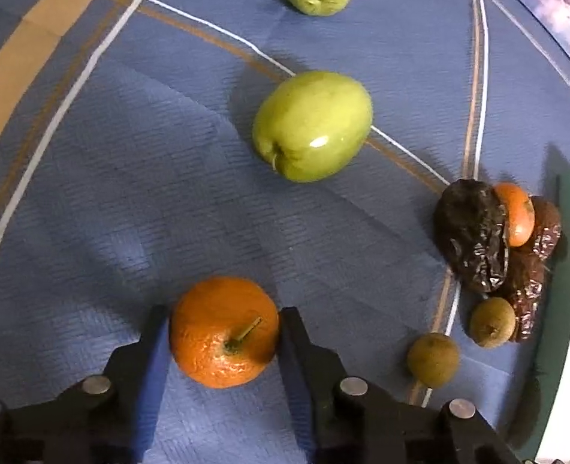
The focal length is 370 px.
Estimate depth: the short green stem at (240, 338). 10.4 cm.
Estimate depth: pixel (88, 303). 11.2 cm.
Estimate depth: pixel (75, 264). 11.2 cm.
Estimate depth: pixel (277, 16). 15.9 cm.
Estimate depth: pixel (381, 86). 17.5 cm.
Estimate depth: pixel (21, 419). 5.8 cm.
